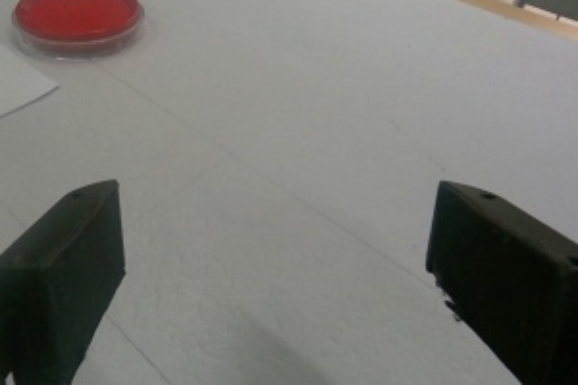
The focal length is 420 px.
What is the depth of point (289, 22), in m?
0.31
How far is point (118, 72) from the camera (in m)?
0.24
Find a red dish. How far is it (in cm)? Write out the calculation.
Location: (78, 18)
Edges: (14, 19), (141, 19)
Apparent span = 141 − 14 = 127 px
True span ≈ 7.4 cm
Depth = focal length × true span ÷ apparent span = 420 × 7.4 ÷ 127 = 24.5 cm
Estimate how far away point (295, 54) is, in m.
0.28
